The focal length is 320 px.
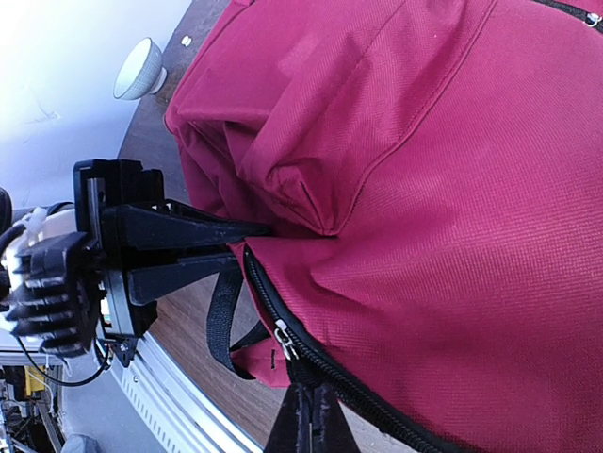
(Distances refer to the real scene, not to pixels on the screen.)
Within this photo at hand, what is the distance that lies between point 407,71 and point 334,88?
0.036 meters

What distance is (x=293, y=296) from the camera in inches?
4.87

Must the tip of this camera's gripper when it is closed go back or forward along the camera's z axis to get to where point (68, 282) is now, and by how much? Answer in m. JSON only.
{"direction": "back", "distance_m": 0.021}

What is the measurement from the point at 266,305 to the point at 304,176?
58mm

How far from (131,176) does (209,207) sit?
65mm

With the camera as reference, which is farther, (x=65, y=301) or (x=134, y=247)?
(x=134, y=247)

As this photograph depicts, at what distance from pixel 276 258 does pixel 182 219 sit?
0.051 metres

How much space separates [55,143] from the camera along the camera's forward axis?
0.443 m

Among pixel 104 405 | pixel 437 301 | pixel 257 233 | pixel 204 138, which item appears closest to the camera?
pixel 437 301

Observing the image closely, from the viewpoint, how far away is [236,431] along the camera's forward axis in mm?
265

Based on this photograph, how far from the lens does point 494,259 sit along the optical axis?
86 mm

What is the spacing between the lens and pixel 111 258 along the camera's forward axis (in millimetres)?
138

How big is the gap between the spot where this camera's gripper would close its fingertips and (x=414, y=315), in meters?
0.045

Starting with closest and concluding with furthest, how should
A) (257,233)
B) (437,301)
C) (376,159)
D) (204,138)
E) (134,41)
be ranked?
(437,301)
(376,159)
(257,233)
(204,138)
(134,41)

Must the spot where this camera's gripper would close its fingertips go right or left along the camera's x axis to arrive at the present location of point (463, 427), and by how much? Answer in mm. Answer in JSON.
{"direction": "right", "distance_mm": 50}

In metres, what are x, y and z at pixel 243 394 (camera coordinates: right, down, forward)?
(-0.059, 0.159, 0.267)

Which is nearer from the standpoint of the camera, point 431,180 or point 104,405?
point 431,180

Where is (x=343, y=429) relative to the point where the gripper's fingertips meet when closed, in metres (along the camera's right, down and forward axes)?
(0.007, -0.006, -0.028)

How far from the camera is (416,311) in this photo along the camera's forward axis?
0.104 meters

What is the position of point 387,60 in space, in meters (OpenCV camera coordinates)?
(0.036, -0.072, 0.126)

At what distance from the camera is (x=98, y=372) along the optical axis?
41.6 cm

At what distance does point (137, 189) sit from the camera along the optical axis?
17.5 centimetres

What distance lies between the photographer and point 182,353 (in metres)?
0.321

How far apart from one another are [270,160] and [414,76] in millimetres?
77

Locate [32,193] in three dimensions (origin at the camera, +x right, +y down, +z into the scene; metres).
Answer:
(-0.508, -0.057, 0.440)

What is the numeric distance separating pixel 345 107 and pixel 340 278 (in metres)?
0.080

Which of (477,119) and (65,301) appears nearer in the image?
(65,301)
